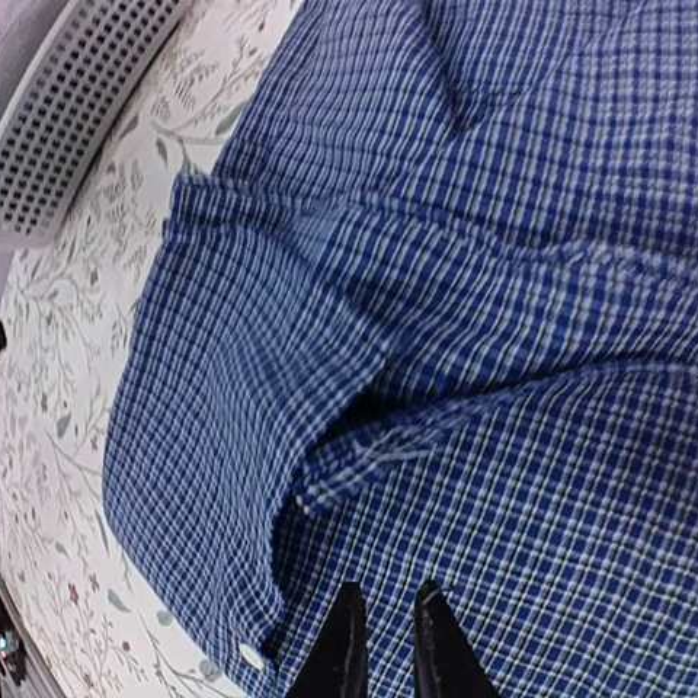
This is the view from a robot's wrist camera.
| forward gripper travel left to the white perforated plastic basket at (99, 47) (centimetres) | 31 |
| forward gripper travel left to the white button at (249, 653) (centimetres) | 3 |
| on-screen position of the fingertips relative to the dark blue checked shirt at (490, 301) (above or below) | below |
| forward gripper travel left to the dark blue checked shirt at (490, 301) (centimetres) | 7 |
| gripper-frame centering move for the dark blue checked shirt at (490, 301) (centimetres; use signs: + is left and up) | [-3, 4] |
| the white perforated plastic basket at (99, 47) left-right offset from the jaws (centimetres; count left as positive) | 23 |
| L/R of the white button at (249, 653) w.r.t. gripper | left |
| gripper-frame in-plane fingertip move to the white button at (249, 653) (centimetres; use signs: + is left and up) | [5, -9] |
